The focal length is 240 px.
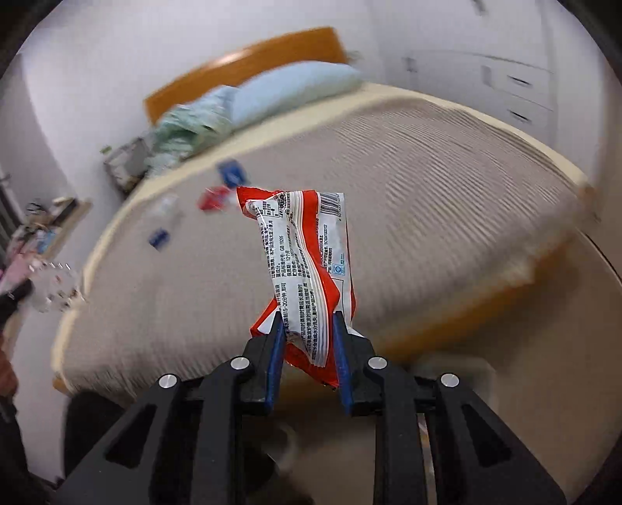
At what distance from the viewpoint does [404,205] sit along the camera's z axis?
350 millimetres

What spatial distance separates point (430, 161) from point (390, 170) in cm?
9.6

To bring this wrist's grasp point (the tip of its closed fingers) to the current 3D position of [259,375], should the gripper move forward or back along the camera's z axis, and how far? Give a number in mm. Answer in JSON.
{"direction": "back", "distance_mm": 56}

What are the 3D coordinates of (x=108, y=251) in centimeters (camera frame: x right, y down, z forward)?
(-66.3, -2.3, 58.7)

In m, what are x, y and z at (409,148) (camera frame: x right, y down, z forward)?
(0.236, -0.257, 0.484)

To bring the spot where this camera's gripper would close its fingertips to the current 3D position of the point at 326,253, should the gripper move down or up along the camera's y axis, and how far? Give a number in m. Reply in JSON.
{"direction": "up", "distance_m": 0.039}

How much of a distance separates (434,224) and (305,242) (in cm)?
25.3

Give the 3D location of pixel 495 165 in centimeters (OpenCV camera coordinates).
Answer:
(38.8, -19.4, 35.7)

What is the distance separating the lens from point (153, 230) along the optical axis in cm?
56.1

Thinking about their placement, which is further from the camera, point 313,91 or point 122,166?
point 122,166

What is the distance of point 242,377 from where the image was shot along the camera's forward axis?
0.070m

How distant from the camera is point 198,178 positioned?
74.7 centimetres

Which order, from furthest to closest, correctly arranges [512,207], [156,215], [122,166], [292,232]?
1. [122,166]
2. [156,215]
3. [512,207]
4. [292,232]

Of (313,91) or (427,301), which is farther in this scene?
(313,91)

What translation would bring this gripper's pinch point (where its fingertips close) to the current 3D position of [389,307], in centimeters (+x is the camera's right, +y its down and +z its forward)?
(9.7, 2.3, 14.6)

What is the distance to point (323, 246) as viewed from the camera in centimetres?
13.7

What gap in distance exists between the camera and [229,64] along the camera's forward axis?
1.326 metres

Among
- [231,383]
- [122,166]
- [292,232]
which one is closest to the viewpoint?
[231,383]

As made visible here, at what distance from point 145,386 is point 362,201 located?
50.1 centimetres

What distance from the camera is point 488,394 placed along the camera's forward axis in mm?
334

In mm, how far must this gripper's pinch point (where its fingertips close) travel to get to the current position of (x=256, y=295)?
190

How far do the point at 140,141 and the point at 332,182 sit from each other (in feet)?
6.552

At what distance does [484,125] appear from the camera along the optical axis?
0.478 m

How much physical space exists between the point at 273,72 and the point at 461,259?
1.531 m

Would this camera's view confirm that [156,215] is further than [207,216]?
Yes

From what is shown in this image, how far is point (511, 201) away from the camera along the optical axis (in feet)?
0.933

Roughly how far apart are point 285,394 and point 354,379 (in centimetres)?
47.4
